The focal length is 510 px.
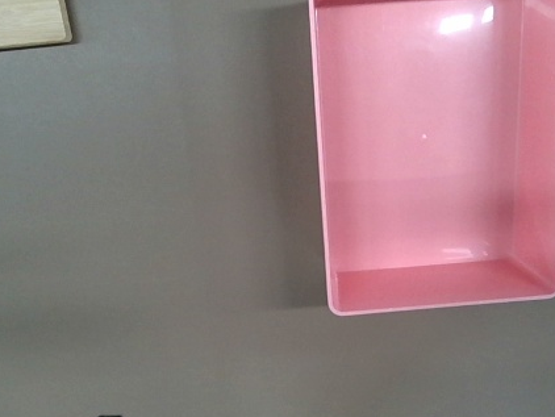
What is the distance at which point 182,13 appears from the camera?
545 mm

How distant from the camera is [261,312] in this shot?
24.24 inches

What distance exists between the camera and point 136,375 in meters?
0.64

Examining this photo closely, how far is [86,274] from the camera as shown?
0.61 m

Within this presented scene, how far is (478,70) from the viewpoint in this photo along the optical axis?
549 millimetres

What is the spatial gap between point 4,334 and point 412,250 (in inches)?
19.80

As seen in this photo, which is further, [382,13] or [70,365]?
[70,365]

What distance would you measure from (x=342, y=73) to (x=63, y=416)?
0.55 metres

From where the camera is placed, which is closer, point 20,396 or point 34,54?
point 34,54

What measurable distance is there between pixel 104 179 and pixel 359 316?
337mm

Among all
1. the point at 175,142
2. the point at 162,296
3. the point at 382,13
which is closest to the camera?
the point at 382,13

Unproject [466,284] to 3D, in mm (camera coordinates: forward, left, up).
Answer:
(537, -206, -83)

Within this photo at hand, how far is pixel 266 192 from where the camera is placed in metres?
0.58

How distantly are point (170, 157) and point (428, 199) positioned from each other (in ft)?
0.97

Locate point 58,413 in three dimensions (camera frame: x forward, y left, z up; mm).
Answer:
(651, 280, -263)

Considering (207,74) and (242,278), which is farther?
(242,278)

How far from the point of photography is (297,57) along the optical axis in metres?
0.55

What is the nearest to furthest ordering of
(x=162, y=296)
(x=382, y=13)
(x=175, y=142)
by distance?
1. (x=382, y=13)
2. (x=175, y=142)
3. (x=162, y=296)

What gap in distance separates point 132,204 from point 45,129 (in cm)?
12.0

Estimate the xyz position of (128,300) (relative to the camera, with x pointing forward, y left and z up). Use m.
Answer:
(0.616, 0.178, -0.111)

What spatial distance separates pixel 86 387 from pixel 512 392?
1.807 ft

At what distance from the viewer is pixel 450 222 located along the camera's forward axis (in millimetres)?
586

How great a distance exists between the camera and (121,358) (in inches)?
24.92
